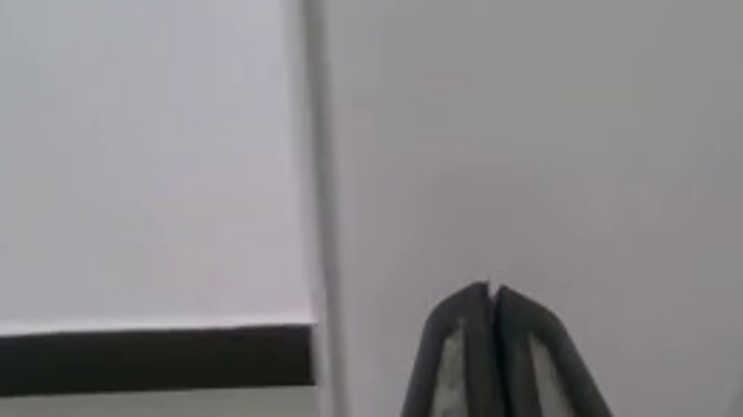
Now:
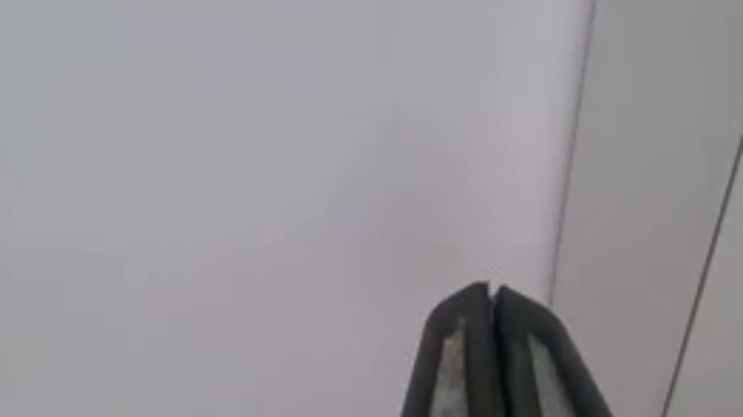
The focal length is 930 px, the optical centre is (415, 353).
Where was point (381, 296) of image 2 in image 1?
[103, 51]
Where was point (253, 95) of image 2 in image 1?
out of view
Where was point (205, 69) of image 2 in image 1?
out of view
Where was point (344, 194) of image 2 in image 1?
out of view
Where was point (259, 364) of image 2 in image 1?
out of view
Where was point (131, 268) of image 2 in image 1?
out of view
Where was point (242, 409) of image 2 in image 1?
out of view
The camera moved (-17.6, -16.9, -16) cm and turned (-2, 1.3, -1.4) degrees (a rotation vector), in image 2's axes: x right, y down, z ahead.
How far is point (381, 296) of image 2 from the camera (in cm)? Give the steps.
Same point in image 1: (103, 51)
Lens distortion: small
With the camera's turn undone = (103, 51) rotated by (2, -1.3, 1.4) degrees = (83, 4)
Parallax in x = 83 − 381 = -298 px
Pixels from centre = 83 − 415 = -332 px
Depth = (focal length × move right − pixels from centre × move ahead) / parallax = (930 × (-17.6) − (-332) × (-16)) / (-298) = (-16368 − 5312) / (-298) = -21680 / (-298) = 72.8 cm
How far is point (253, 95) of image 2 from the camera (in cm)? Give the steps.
Same point in image 1: out of view, so can't triangulate
Estimated depth ≈ 61.4 cm
